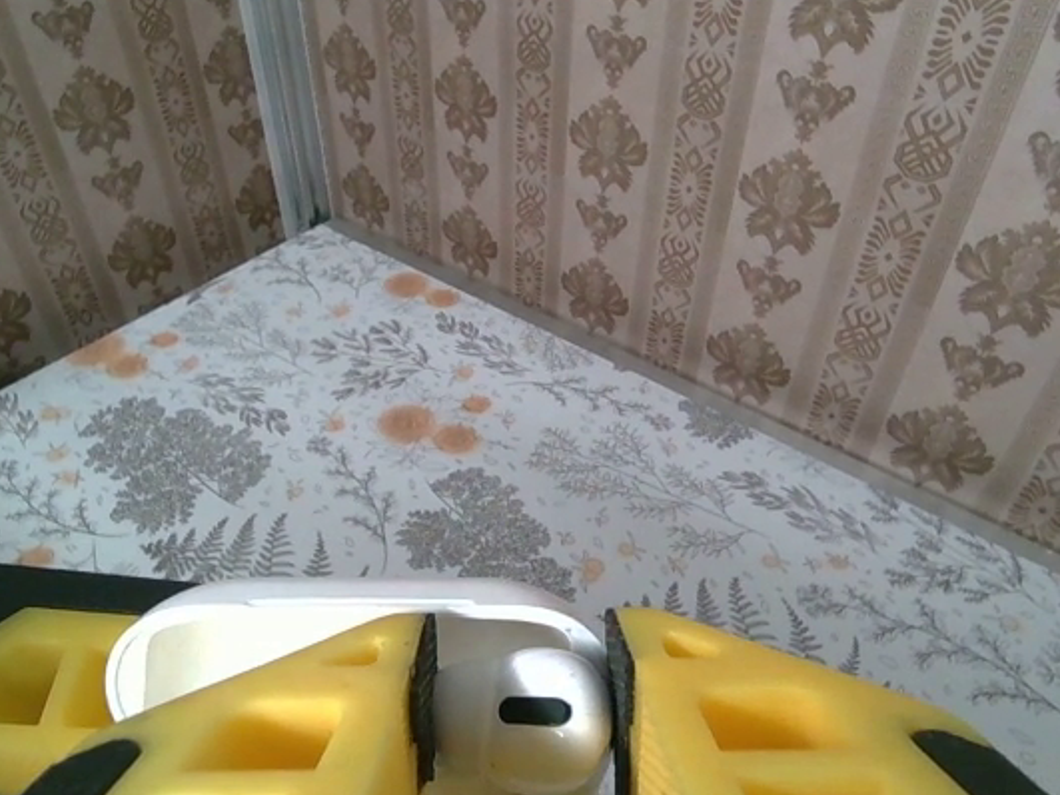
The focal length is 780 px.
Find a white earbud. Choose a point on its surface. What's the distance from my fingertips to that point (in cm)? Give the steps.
Where the fingertips would meet: at (520, 650), depth ≈ 9.3 cm
White earbud: at (520, 718), depth ≈ 8.7 cm
Ahead = object depth − fingertip depth = 8.7 − 9.3 = -0.6 cm
Right of the fingertips ≈ 0.0 cm
Down from the fingertips ≈ 0.5 cm
Total distance = √(ahead² + right² + down²) = √((-0.6)² + 0.0² + 0.5²) = 0.8 cm
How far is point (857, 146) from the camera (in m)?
0.466
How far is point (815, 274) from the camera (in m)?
0.525
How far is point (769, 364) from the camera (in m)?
0.585
